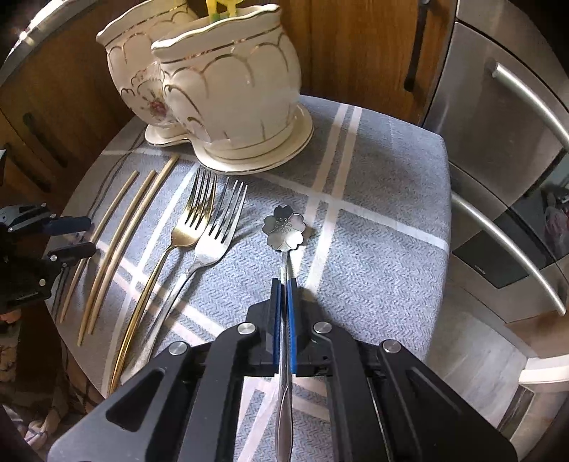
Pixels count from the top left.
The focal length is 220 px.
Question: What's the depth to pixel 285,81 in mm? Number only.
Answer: 103

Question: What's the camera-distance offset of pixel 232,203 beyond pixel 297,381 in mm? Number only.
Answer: 54

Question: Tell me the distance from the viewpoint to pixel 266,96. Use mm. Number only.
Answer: 103

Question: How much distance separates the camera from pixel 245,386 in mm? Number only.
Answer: 106

